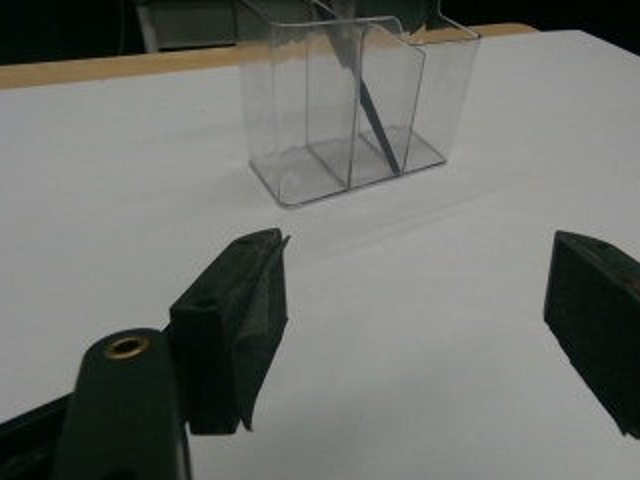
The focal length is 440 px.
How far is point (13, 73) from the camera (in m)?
0.38
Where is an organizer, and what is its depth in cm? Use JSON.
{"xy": [357, 65], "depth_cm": 21.4}
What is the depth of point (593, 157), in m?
0.34
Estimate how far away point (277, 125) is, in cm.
21.3
